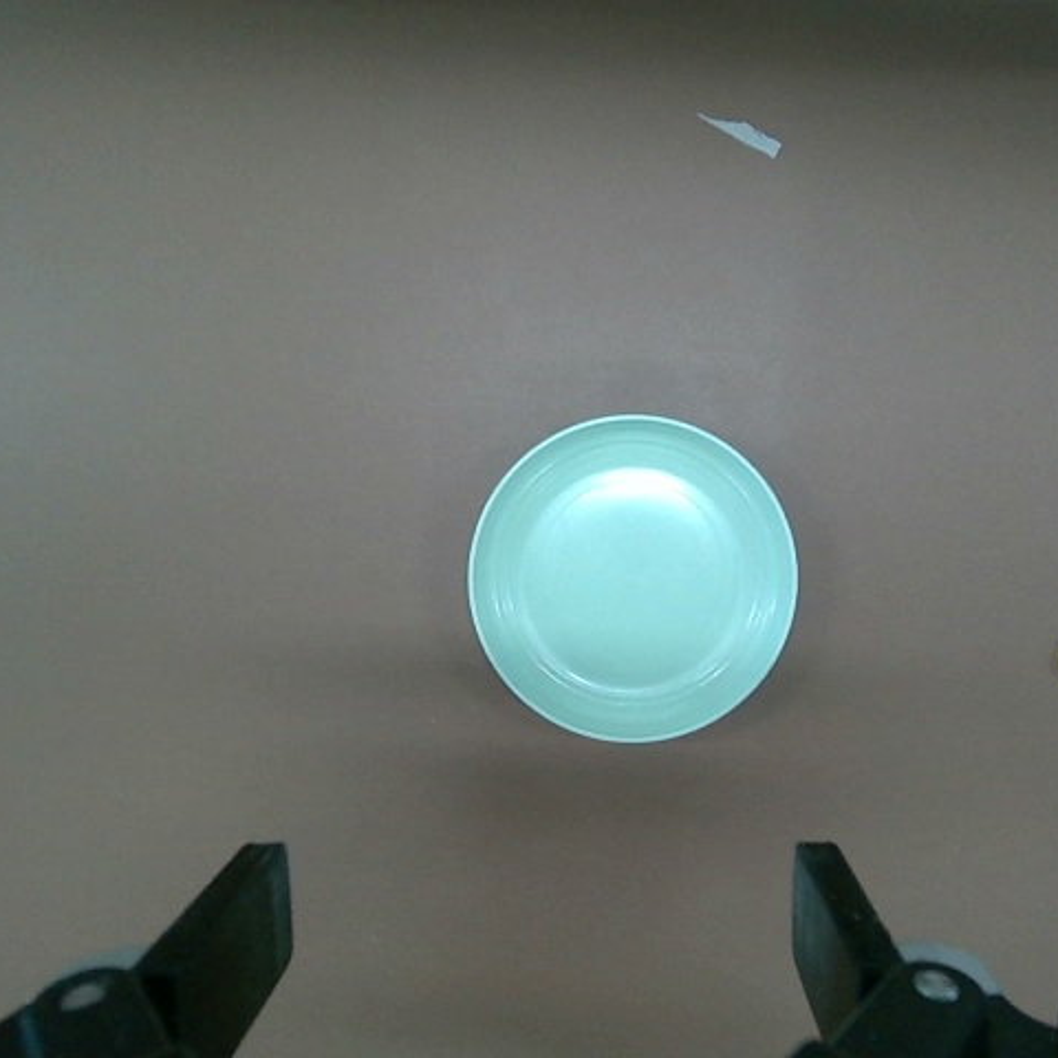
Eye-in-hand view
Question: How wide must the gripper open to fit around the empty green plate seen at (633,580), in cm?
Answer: Around 19.9cm.

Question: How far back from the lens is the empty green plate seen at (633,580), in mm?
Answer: Around 534mm.

